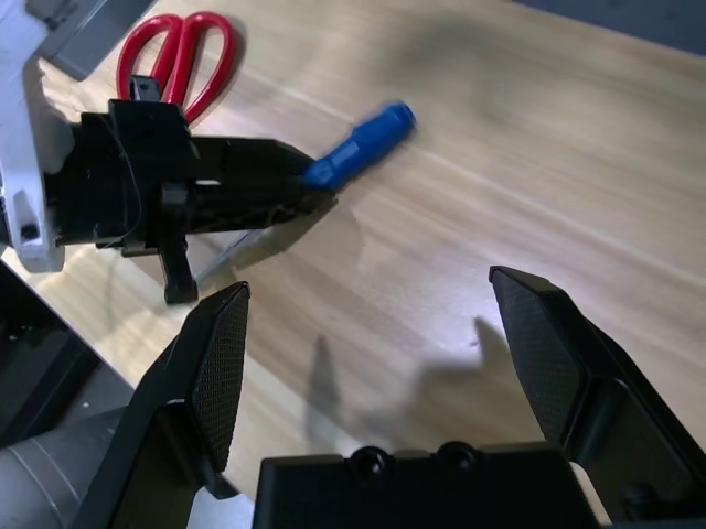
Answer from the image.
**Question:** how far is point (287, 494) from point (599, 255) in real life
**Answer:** around 17.8 cm

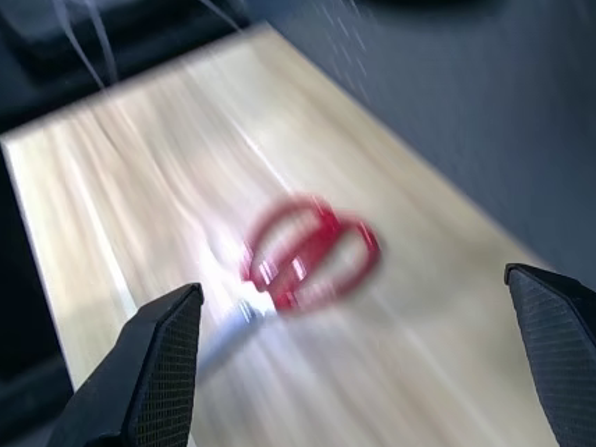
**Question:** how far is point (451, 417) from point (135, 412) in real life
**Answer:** around 22.6 cm

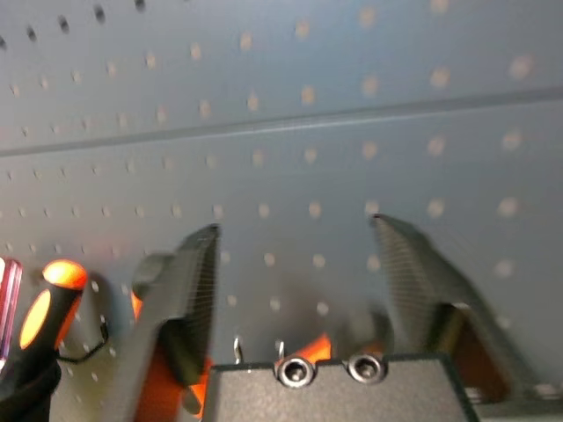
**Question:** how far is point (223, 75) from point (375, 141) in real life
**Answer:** around 9.0 cm

